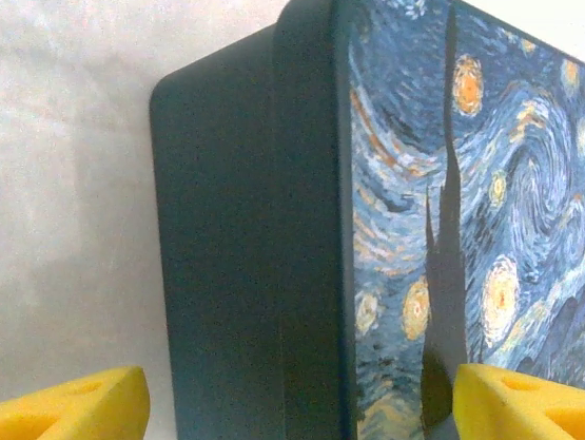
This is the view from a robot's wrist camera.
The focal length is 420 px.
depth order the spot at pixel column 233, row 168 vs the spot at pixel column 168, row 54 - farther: the spot at pixel column 168, row 54
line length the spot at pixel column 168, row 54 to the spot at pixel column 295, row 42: 6.8 centimeters
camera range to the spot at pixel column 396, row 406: 7.9 centimeters
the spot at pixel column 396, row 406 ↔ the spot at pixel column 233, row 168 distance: 5.9 centimeters
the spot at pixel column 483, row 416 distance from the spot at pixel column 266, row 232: 5.5 centimeters
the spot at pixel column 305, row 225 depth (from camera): 7.1 centimeters
